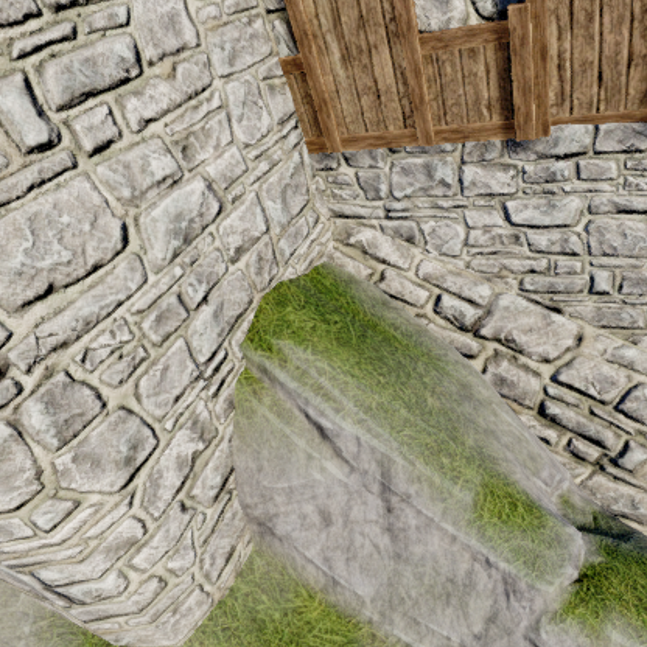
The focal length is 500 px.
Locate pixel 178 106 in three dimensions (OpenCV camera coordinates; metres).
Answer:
(-1.07, -1.64, 3.69)

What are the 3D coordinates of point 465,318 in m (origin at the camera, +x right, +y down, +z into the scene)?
(1.69, -0.08, 5.72)

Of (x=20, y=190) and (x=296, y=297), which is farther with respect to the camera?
(x=296, y=297)

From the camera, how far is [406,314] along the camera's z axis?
5695 millimetres

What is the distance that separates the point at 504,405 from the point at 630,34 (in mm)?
3722

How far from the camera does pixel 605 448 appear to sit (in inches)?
238

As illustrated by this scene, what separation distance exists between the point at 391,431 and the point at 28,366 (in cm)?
275

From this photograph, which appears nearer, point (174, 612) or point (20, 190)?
point (20, 190)

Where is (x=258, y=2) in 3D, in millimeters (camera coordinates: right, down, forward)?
(-588, -2962, 4355)

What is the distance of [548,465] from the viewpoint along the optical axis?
549cm

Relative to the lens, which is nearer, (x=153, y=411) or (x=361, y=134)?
(x=153, y=411)

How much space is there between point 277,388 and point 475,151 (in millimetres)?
2893

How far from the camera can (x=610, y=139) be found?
3.95 m

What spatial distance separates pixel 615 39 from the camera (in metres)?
3.42

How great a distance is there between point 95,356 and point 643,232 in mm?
4712

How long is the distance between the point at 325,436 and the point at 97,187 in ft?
8.84

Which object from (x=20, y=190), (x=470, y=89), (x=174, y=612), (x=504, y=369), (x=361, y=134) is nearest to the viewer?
(x=20, y=190)

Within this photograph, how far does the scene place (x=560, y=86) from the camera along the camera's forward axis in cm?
381

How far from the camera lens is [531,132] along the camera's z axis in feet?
13.5

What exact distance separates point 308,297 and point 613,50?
3.42 meters

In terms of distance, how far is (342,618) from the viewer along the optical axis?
4937mm

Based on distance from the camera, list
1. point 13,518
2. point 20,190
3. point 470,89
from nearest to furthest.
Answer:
1. point 20,190
2. point 13,518
3. point 470,89

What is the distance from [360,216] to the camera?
5664mm
